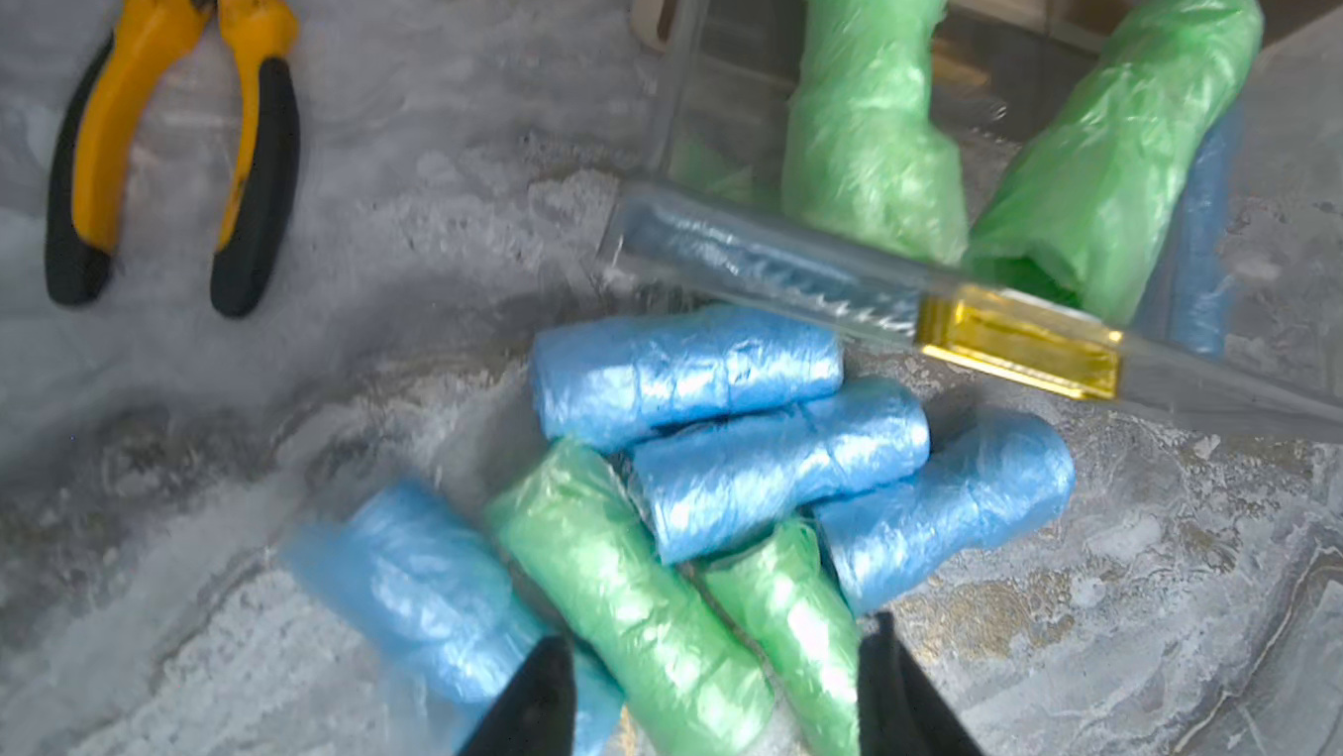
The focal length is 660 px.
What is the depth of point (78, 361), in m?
0.20
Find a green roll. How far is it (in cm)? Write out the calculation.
Position in the image: (700, 696)
Endpoints: (529, 472), (743, 751)
Apparent size = √((743 - 529)² + (751 - 472)²) = 352 px
Physical size ≈ 10.3 cm
Distance = focal length × physical size / apparent size = 660 × 10.3 / 352 = 19.3 cm
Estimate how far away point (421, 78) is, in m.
0.25
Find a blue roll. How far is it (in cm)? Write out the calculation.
Position in the image: (727, 477)
Endpoints: (640, 508), (927, 426)
Apparent size = √((927 - 640)² + (508 - 426)²) = 298 px
Physical size ≈ 10.0 cm
Distance = focal length × physical size / apparent size = 660 × 10.0 / 298 = 22.1 cm
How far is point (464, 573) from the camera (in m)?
0.19
